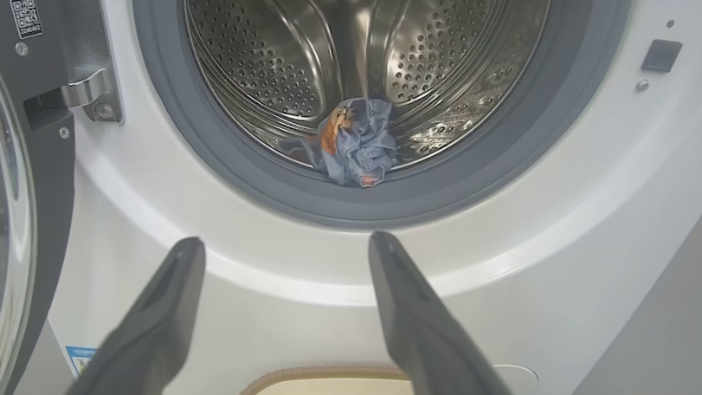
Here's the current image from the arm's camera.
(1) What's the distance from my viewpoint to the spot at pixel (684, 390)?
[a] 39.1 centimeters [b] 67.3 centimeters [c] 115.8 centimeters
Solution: [b]
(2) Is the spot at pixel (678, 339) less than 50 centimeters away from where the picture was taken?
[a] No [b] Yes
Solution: [a]
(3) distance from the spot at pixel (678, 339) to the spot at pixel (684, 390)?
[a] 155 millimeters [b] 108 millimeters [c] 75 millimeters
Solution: [b]
